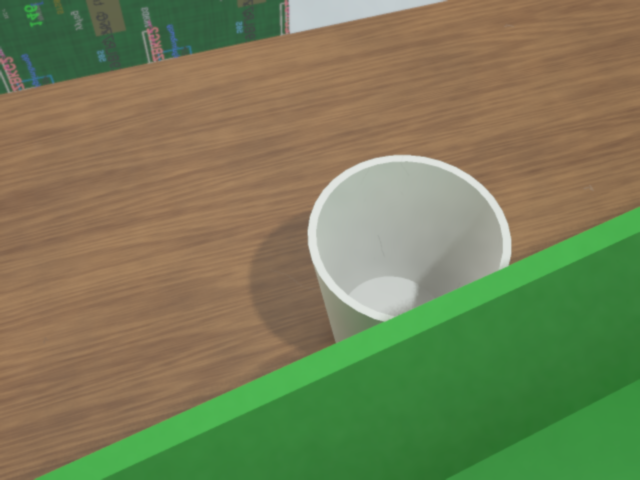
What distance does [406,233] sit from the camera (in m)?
0.36

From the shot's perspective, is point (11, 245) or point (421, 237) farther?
point (11, 245)

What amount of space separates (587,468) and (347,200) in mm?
149

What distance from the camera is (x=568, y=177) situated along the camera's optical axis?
0.42m

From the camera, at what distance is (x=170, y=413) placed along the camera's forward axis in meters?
0.35

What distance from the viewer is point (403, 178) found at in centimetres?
33.9

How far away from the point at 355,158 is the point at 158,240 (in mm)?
110

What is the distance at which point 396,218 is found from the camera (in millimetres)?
357

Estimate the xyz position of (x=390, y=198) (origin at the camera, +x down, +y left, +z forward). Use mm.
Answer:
(-18, -30, 348)

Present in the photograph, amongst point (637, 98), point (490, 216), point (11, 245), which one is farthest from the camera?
point (637, 98)

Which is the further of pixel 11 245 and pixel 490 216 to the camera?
pixel 11 245

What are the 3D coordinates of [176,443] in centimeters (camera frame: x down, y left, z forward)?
(4.3, 3.0, 17.2)

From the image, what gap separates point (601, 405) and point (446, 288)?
83 millimetres

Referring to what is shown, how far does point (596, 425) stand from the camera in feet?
1.15

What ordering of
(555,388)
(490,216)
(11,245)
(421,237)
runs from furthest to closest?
1. (11,245)
2. (421,237)
3. (490,216)
4. (555,388)

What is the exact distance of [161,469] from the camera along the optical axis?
0.18 meters

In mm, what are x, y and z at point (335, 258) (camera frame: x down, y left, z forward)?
(8, -7, 351)

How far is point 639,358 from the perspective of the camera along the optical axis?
0.33 m

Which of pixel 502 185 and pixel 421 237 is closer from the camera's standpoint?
pixel 421 237

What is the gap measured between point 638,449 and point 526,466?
1.92 inches

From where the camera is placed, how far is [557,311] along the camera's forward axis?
224mm

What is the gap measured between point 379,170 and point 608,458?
154mm

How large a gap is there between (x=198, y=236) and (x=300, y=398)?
0.746ft
